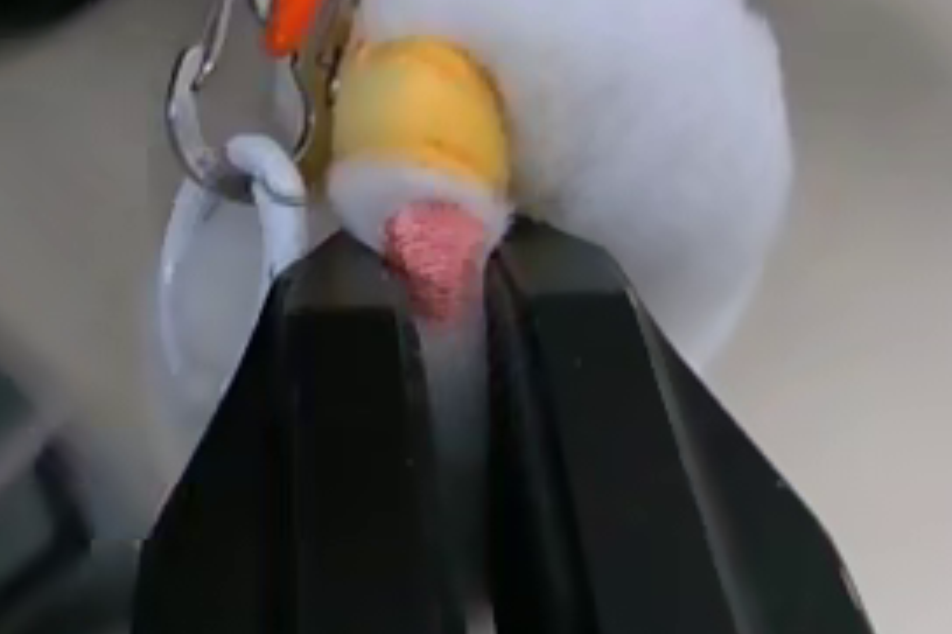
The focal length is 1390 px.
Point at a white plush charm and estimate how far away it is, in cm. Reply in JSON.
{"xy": [561, 61], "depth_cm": 9.2}
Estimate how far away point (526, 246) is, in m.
0.083
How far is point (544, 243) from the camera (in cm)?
8.4
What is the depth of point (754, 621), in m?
0.063
